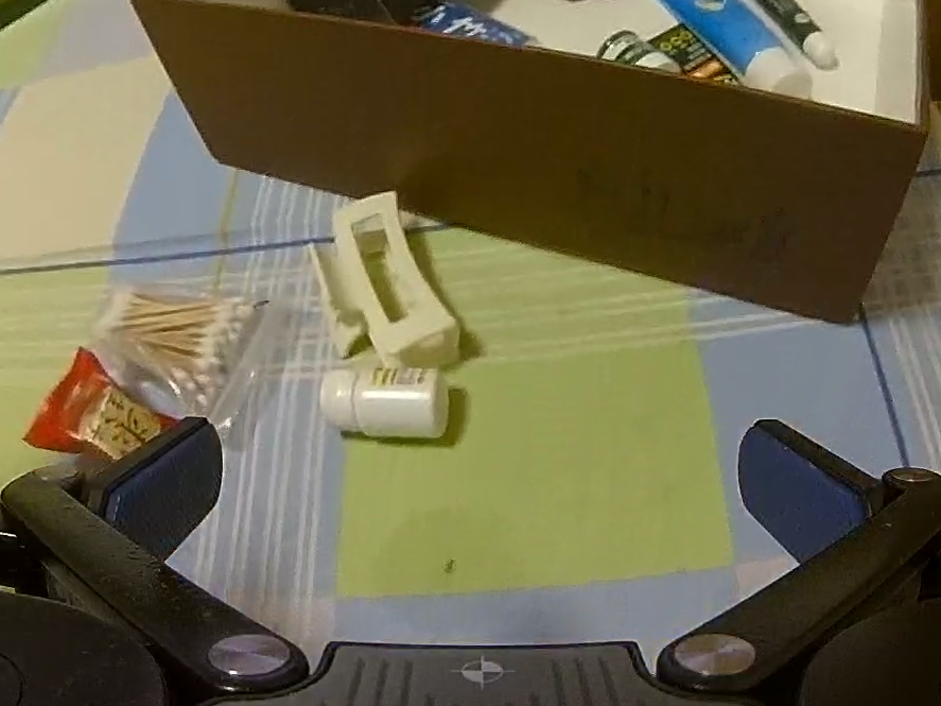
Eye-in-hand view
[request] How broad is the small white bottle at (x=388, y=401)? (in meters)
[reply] 0.029 meters
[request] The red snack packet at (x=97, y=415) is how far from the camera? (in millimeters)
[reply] 304 millimeters
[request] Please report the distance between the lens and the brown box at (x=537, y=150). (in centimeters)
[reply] 30.8 centimeters
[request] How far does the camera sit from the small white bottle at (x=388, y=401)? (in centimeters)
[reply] 29.9 centimeters
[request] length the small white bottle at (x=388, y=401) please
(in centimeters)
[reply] 5.1 centimeters
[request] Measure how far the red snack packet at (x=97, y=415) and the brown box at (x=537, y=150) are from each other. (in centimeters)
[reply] 21.4 centimeters
